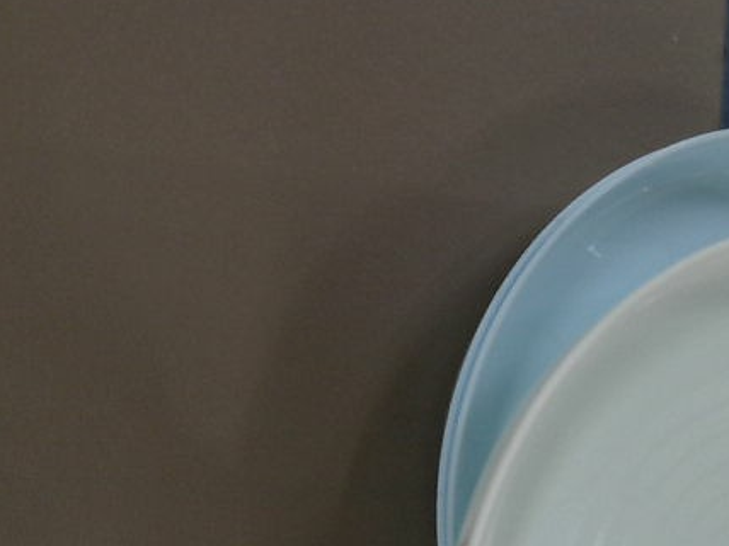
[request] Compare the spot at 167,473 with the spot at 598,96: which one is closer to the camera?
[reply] The spot at 167,473
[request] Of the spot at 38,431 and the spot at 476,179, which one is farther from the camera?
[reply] The spot at 476,179
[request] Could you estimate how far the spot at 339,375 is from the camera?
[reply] 190 mm
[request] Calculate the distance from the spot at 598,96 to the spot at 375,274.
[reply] 81 mm
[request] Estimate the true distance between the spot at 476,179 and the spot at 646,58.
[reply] 65 mm
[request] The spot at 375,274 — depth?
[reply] 193 mm
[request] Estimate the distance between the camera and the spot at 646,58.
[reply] 219 mm
